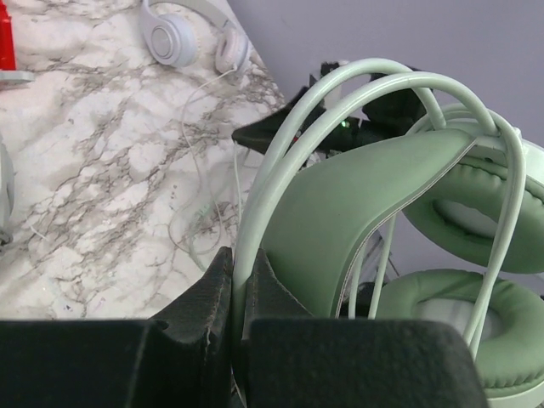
Prompt: Measure the spot at (x=197, y=277) to the spot at (x=166, y=286), straight line. I need it in centimeters.
Response: roughly 5.2 cm

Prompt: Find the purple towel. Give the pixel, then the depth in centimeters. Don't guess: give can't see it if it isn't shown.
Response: can't see it

Prompt: Point to the small white headphones. Don't guess: give can't see it if it isn't shown.
Response: (x=178, y=35)

Prompt: Relative to the camera, is the spot at (x=209, y=110) farther off than the mint-green headphones seen at (x=357, y=199)? Don't guess: give can't see it if it isn't shown.
Response: yes

Prompt: Find the depth of the spot at (x=313, y=138). I need it in centimeters.
Response: roughly 11.9 cm

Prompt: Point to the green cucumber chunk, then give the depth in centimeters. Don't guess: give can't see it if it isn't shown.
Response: can't see it

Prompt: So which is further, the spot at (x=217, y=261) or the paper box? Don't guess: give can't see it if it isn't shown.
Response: can't see it

